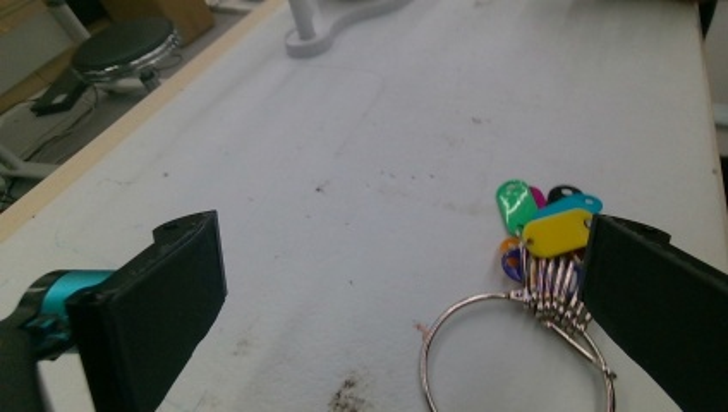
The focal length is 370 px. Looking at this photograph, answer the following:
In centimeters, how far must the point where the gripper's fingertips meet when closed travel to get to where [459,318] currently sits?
12.6

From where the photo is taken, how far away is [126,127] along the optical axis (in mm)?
436

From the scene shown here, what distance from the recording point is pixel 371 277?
242 millimetres

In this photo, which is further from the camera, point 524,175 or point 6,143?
point 6,143

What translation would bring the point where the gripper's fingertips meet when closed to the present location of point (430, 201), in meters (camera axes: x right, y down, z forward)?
(0.039, -0.011, 0.160)

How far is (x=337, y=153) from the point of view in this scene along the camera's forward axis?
32.4 centimetres

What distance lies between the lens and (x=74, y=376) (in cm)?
23.3

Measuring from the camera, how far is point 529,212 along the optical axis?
0.795ft

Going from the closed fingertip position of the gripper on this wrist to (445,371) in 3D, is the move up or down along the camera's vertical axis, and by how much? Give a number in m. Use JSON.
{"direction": "down", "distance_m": 0.081}

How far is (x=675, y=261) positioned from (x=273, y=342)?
206mm

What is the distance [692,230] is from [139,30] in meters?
1.361

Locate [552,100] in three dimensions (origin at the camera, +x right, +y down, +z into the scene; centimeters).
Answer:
(16.3, -9.2, 32.2)

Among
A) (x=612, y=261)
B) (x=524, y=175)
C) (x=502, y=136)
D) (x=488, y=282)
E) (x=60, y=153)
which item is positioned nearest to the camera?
(x=612, y=261)

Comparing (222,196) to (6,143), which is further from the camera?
(6,143)

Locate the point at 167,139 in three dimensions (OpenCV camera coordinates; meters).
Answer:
(-0.202, -0.068, 0.380)

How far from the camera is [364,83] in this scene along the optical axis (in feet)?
1.269

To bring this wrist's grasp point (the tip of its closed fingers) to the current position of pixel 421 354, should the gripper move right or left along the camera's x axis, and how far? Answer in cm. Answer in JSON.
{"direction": "right", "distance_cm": 2.2}

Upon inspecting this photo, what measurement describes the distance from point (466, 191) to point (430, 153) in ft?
0.162

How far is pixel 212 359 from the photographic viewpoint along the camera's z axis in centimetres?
22.4

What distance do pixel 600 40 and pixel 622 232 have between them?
0.377 meters

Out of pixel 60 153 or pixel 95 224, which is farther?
pixel 60 153

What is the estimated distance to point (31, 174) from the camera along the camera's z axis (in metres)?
1.435

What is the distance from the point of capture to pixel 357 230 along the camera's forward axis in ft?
0.879

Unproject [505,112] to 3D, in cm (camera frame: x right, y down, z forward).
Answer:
(12.2, -8.1, 32.1)

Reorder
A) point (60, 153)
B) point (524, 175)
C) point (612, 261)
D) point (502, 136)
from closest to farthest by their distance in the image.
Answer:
point (612, 261) < point (524, 175) < point (502, 136) < point (60, 153)

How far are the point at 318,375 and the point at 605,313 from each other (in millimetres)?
163

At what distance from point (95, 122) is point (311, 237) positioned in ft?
6.070
